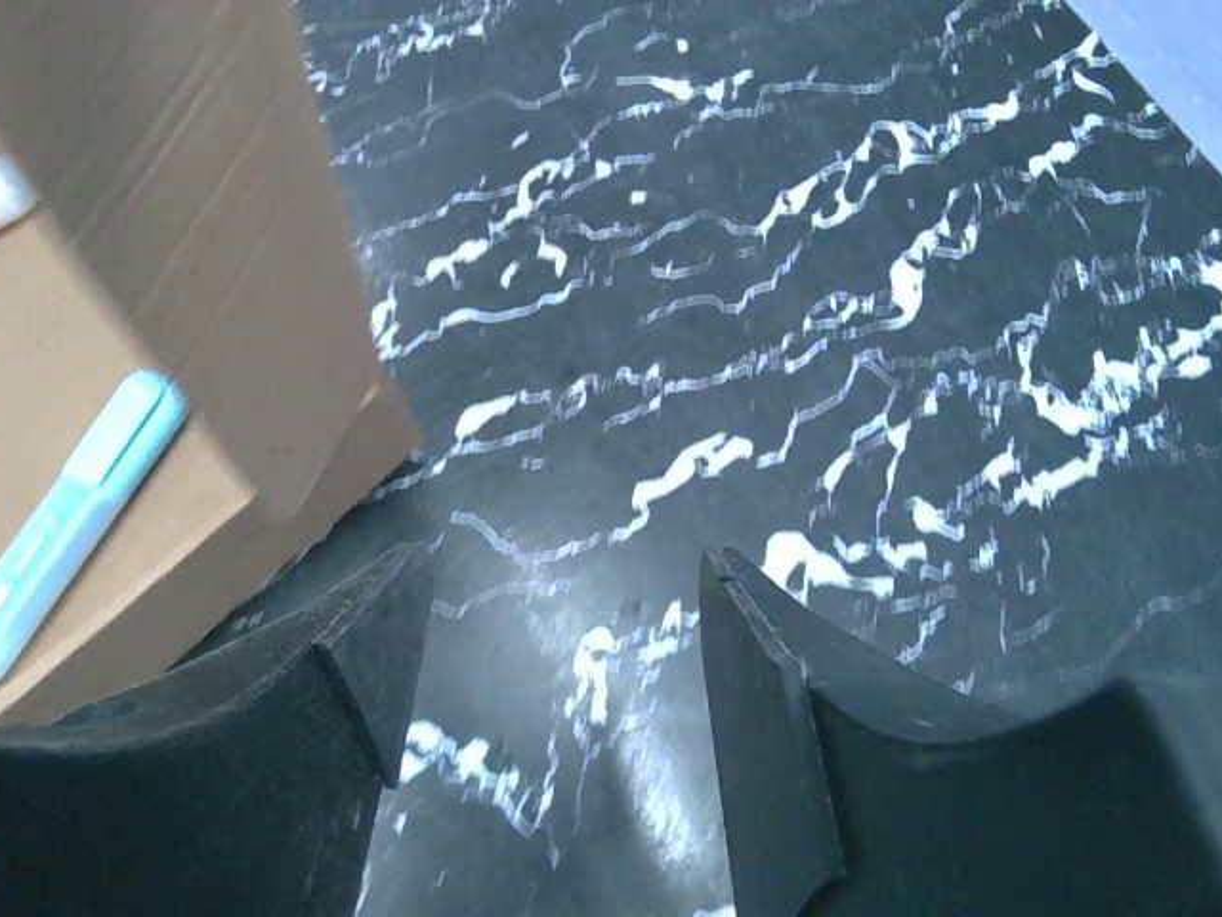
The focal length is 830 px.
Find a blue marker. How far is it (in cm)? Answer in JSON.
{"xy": [126, 440], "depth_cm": 28.5}
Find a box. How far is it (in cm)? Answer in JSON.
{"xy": [8, 319], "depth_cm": 31.2}
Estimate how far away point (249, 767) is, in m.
0.073
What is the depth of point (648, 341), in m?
0.339
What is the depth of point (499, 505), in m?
0.313
